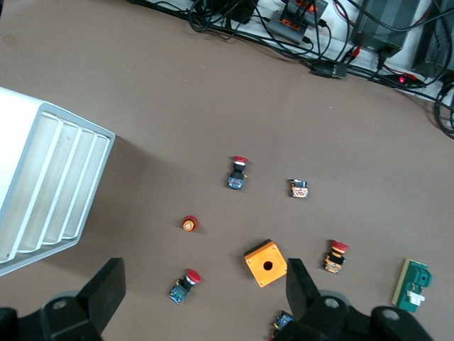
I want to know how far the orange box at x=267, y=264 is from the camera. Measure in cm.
63.1

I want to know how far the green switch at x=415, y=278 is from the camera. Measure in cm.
65.4

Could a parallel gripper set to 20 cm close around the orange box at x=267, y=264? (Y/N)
Y

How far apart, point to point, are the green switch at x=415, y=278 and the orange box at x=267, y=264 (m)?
0.363

